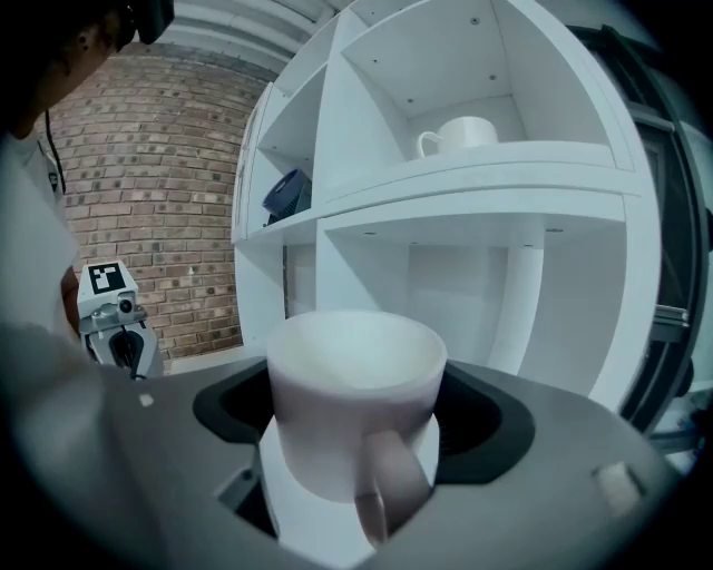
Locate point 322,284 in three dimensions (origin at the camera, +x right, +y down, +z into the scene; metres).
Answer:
(-0.044, 0.005, 0.210)

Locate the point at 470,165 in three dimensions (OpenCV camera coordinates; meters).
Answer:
(0.077, -0.078, 0.088)

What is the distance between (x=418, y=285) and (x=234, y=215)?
2.591 ft

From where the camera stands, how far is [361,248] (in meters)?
0.249

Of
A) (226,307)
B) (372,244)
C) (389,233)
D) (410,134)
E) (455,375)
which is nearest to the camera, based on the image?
(455,375)

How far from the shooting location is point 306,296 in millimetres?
782

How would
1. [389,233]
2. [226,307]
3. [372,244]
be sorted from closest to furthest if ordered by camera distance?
1. [389,233]
2. [372,244]
3. [226,307]

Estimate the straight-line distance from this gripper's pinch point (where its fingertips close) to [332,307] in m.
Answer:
0.121

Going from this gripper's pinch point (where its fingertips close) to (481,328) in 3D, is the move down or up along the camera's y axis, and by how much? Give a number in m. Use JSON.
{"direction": "down", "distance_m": 0.064}

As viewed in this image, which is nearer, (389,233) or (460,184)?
(460,184)

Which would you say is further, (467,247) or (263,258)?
(263,258)

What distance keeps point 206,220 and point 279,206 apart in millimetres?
609

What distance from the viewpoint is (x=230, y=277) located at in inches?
30.50

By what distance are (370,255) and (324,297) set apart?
4.08 inches

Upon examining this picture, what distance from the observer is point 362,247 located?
25.1 centimetres

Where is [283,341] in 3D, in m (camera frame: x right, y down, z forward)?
(-0.034, 0.028, 0.071)

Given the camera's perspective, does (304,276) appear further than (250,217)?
Yes

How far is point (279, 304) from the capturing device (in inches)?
34.03

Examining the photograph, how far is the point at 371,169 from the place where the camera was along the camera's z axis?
0.249 metres

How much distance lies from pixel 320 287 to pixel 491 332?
398mm

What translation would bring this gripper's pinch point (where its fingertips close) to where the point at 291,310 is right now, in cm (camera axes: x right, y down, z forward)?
(-36.3, 11.3, 79.4)

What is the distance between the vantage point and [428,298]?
43.1cm

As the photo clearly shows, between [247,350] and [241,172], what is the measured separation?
32.37 inches

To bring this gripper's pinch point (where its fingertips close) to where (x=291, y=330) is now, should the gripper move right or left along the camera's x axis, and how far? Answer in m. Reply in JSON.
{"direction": "left", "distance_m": 0.027}

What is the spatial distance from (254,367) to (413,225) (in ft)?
0.536

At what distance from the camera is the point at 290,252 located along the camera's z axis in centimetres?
84.5

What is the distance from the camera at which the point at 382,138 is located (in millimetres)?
260
